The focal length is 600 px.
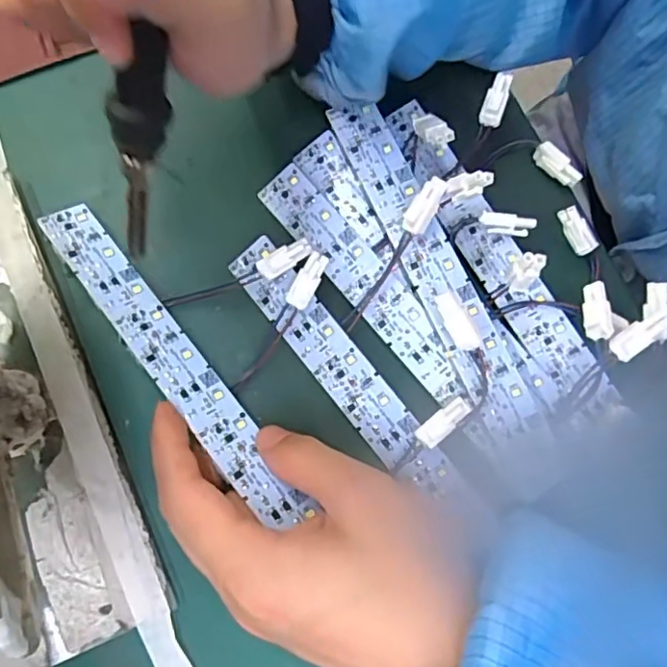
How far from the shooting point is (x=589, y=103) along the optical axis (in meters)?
0.389

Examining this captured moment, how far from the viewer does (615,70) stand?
0.355m

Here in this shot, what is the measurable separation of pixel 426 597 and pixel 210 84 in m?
0.191

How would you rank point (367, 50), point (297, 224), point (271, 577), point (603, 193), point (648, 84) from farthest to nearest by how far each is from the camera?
1. point (603, 193)
2. point (648, 84)
3. point (297, 224)
4. point (367, 50)
5. point (271, 577)

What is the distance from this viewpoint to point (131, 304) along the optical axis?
27.5 centimetres

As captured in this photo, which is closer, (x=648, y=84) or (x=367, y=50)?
(x=367, y=50)

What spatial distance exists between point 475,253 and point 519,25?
12.6cm

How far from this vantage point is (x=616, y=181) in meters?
0.391

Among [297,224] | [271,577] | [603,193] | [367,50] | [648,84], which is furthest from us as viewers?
[603,193]

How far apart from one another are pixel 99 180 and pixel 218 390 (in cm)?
12.8

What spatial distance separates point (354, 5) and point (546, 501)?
21.1cm

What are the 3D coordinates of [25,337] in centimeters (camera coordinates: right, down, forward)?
(-14.4, 0.2, 28.3)

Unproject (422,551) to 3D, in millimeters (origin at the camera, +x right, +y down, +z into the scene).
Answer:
(31, 76, 210)

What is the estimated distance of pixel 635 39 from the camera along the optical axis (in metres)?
0.333

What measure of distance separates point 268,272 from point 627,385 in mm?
177

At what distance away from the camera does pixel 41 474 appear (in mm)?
269

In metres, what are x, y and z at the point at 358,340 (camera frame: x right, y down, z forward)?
(0.012, 0.003, 0.279)

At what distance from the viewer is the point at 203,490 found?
0.221 metres

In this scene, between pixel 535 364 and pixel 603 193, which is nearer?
pixel 535 364

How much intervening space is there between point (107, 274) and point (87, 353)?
0.039 m

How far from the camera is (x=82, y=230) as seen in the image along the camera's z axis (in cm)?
28.7

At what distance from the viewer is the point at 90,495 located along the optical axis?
0.268 metres

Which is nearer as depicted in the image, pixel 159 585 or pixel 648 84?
pixel 159 585
